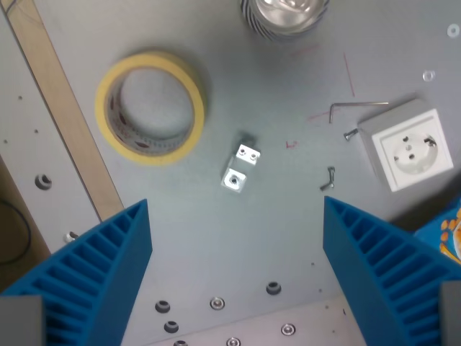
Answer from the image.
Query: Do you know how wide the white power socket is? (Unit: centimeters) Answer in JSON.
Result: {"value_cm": 7.2}
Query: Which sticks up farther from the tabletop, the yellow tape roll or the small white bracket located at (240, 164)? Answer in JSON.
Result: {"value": "yellow tape roll"}
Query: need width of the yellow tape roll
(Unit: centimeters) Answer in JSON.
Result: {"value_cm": 9.9}
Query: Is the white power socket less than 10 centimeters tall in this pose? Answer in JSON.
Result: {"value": true}
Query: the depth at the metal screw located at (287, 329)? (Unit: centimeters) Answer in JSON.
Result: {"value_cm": 54.0}
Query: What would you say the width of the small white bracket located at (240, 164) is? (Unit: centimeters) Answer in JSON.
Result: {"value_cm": 2.4}
